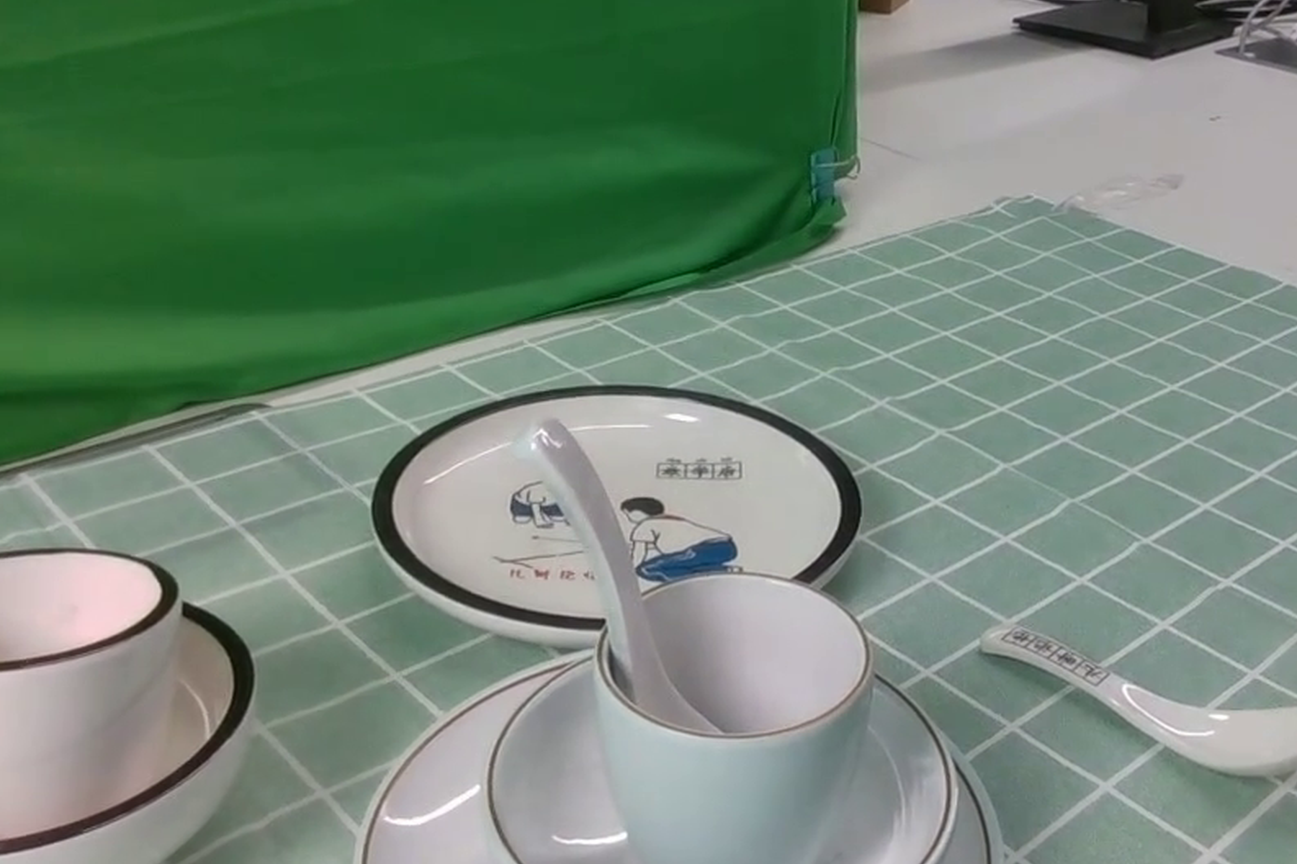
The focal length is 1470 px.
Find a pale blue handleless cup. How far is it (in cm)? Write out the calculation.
Position in the image: (728, 797)
Edge pixels: (604, 761), (867, 734)
Size in pixels = √((867 - 604)² + (761 - 734)²) = 264 px
Real size ≈ 7.0 cm
Distance = focal length · real size / size in pixels = 1470 · 7.0 / 264 = 39.0 cm
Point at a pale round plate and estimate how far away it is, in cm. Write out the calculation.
Position in the image: (728, 483)
Edge pixels: (389, 561), (830, 448)
Size in pixels = √((830 - 389)² + (561 - 448)²) = 455 px
Real size ≈ 19.1 cm
Distance = focal length · real size / size in pixels = 1470 · 19.1 / 455 = 61.7 cm
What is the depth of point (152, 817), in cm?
37.8
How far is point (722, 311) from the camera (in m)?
0.824
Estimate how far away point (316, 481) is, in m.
0.619
